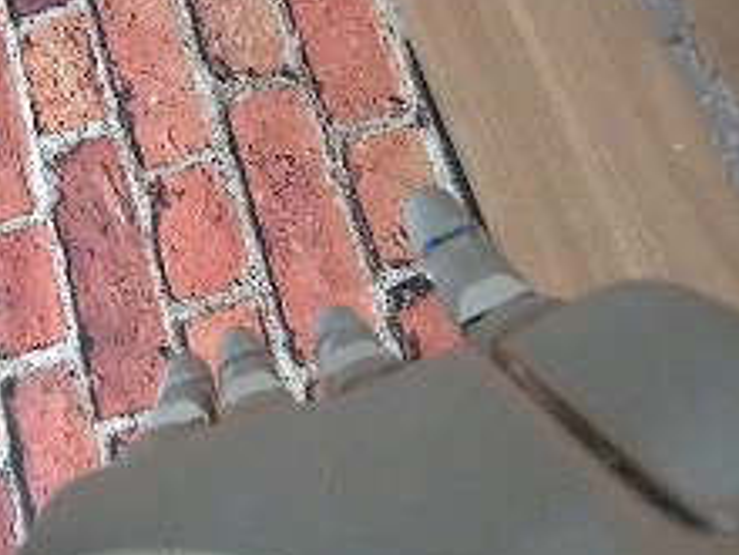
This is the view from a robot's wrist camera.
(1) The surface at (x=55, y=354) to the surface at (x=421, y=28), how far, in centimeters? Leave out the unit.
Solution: 32.1
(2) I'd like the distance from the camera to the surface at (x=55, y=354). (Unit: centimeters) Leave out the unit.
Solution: 49.7
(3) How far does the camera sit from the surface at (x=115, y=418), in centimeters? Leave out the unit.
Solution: 49.4
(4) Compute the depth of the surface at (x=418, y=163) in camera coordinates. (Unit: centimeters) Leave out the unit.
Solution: 53.8
